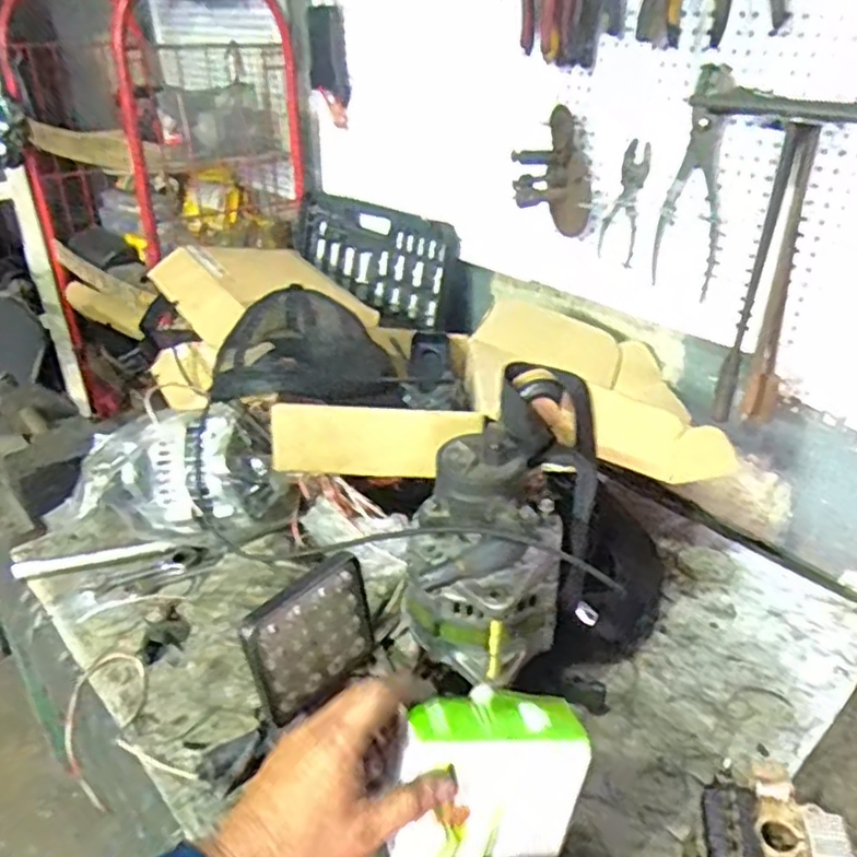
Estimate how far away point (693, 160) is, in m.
0.782
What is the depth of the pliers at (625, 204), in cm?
88.0
